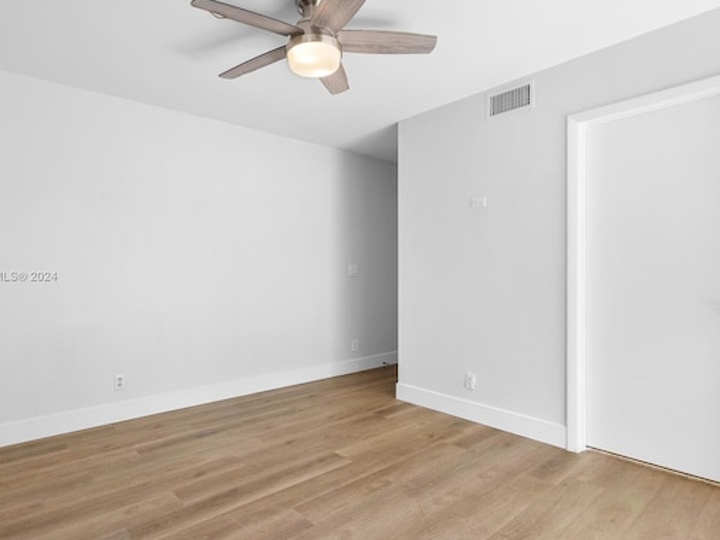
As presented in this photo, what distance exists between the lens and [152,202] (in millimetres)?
3653

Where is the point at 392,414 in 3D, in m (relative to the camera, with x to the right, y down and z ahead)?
(0.27, 1.23, 3.69)

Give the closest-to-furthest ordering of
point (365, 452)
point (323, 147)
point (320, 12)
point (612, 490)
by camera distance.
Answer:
point (320, 12) < point (612, 490) < point (365, 452) < point (323, 147)

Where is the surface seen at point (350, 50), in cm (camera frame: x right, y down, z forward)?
(-6, -118, 235)

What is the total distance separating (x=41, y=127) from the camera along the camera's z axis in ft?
10.1

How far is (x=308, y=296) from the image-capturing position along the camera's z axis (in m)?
4.84

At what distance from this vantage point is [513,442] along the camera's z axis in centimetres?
313

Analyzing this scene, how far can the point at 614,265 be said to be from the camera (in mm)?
2948

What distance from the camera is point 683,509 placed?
2.28m

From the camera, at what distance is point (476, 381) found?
11.7 ft

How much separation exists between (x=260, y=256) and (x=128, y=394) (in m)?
1.76

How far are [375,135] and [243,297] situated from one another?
2183mm

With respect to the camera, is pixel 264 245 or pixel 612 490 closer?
pixel 612 490

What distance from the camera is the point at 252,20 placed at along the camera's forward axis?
2.02 m

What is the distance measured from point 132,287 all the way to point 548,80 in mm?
3596

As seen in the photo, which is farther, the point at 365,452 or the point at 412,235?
the point at 412,235

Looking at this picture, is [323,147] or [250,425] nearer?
[250,425]

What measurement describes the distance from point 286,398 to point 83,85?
3.14m

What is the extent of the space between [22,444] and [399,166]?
379 cm

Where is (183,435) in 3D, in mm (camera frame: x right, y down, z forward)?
(-1331, 1247, 3144)

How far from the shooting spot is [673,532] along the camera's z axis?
2.09m

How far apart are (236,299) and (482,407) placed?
2.45m

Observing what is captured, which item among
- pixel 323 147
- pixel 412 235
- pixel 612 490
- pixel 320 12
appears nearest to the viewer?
pixel 320 12
